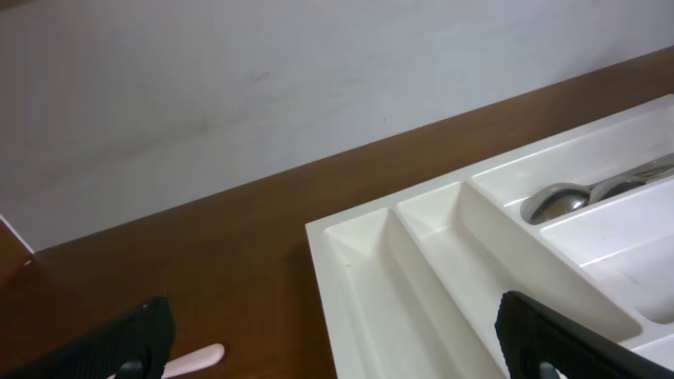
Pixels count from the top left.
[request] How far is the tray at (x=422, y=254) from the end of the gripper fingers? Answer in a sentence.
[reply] Distance is 21.8 centimeters.
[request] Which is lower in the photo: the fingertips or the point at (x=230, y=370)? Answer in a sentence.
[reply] The point at (x=230, y=370) is lower in the photo.
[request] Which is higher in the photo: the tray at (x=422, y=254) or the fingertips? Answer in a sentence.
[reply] The tray at (x=422, y=254) is higher in the photo.
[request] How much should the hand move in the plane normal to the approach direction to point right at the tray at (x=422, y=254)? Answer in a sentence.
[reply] Go 7.4 centimeters right and 10.9 centimeters down.
